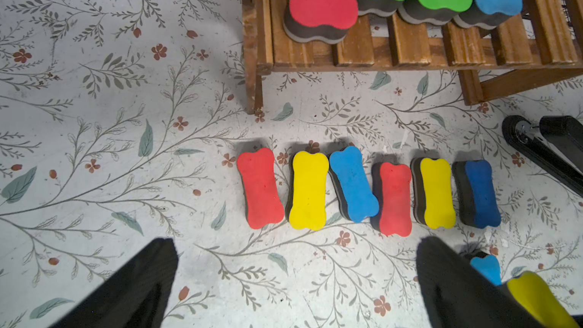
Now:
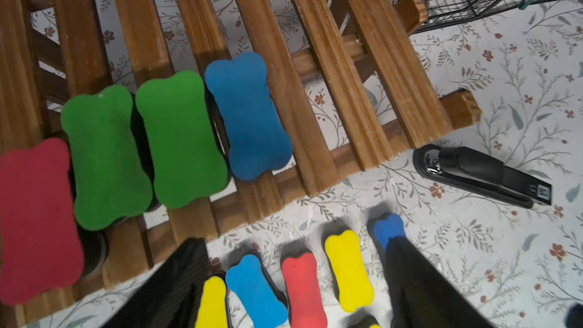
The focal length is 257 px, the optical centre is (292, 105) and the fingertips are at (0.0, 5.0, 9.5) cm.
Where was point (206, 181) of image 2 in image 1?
out of view
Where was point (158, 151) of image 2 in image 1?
out of view
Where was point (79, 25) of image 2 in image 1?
out of view
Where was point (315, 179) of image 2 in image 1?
[513, 50]
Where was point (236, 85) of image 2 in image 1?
out of view
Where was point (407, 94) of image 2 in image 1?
out of view
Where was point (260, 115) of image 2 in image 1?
out of view
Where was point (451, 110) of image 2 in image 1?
out of view
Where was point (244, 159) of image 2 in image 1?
out of view
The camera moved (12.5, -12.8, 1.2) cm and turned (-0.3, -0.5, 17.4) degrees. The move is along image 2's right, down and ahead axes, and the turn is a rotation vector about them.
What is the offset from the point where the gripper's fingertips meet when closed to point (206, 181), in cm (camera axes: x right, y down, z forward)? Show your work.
Same point in image 1: out of view, so can't triangulate
Estimated depth ≈ 14.2 cm
Right of the camera ≈ -4.7 cm
Down from the camera ≈ 3.9 cm
From the fingertips = (right, down, depth) - fingertips = (-4.7, 3.9, 14.2) - (0.0, 5.0, 9.5) = (-4.7, -1.1, 4.7) cm
Is that point where the fingertips would close? no
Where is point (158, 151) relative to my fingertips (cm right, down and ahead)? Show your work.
Same point in image 1: out of view, so can't triangulate
Estimated depth ≈ 14.3 cm
Right of the camera ≈ -7.5 cm
Down from the camera ≈ 2.4 cm
From the fingertips = (right, down, depth) - fingertips = (-7.5, 2.4, 14.3) - (0.0, 5.0, 9.5) = (-7.5, -2.6, 4.8) cm
Is that point where the fingertips would close? no
